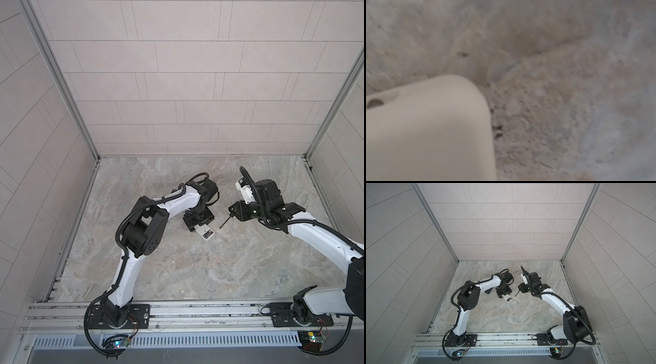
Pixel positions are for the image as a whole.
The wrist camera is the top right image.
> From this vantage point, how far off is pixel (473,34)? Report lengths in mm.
63
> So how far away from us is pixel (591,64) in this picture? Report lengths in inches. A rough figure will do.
3
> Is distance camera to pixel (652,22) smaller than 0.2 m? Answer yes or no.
Yes
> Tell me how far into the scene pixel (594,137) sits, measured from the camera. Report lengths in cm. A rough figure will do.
9
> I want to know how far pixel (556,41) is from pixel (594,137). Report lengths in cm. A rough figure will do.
4
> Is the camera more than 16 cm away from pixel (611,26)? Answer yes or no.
No
